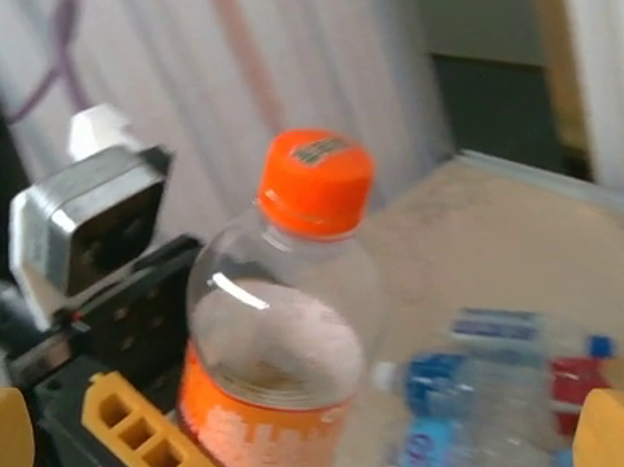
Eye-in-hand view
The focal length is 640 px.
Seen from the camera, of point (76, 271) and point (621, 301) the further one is point (621, 301).
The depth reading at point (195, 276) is 19.8cm.
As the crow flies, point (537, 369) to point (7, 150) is 48.2cm.
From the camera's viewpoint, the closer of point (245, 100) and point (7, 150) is point (7, 150).
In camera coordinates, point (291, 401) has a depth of 19.4cm.
